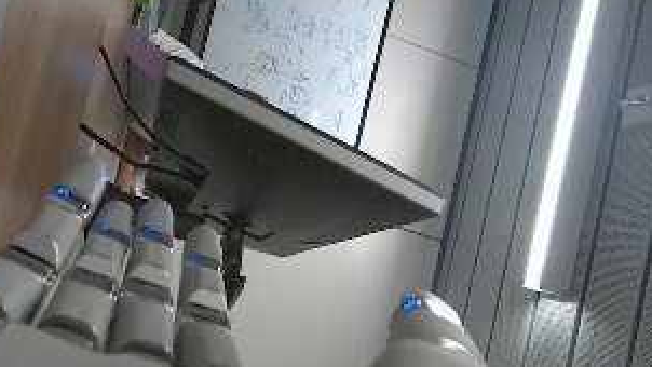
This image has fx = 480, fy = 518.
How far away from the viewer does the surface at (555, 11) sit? 93.8in.
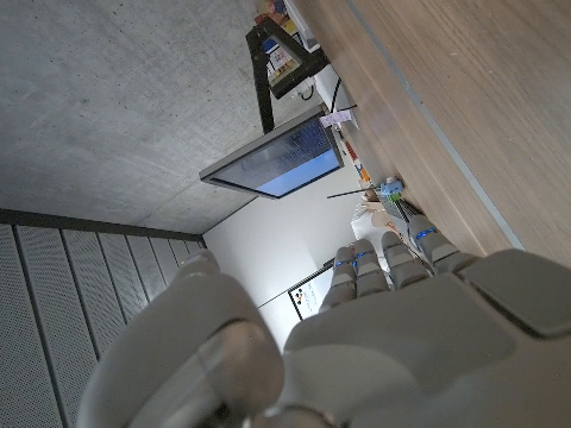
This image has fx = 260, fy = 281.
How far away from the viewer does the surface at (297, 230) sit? 95.5in.
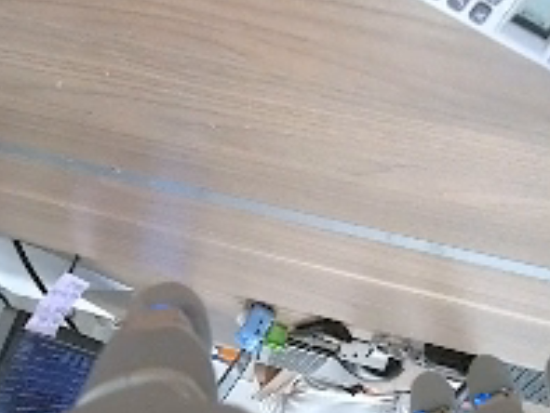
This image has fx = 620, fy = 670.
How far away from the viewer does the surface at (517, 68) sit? 8.8in.
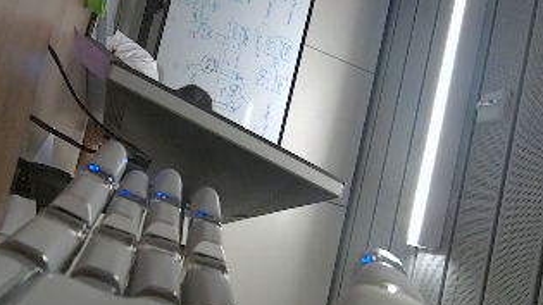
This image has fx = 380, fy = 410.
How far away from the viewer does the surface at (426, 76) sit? 90.3in.
